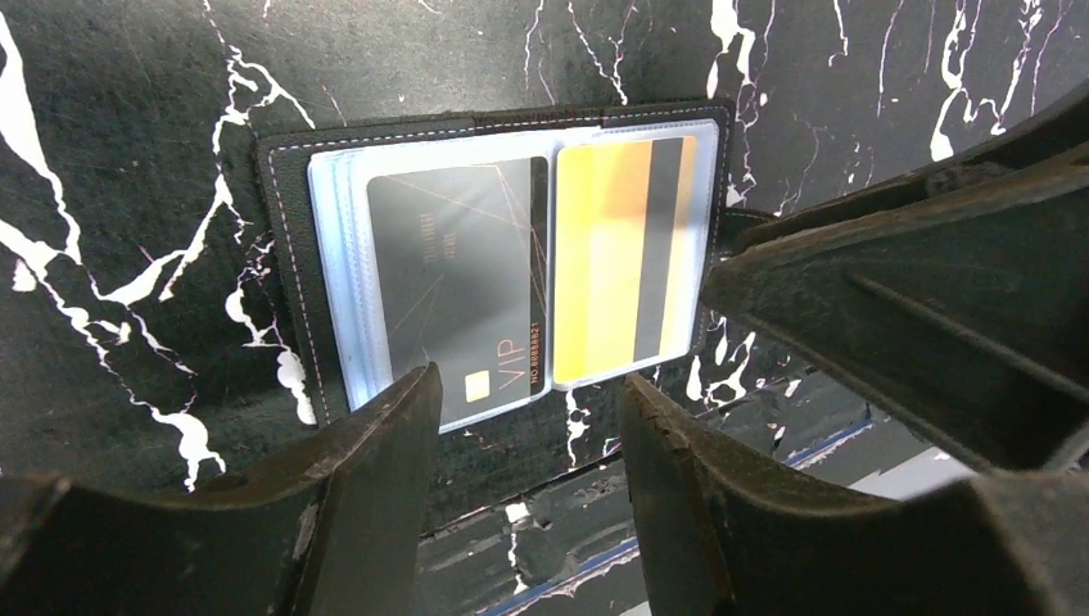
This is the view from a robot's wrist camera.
The card holder at (497, 243) is roughly 0.098 m across.
The dark card is roughly 0.052 m across.
From where the picture was taken, the dark card is about 0.158 m away.
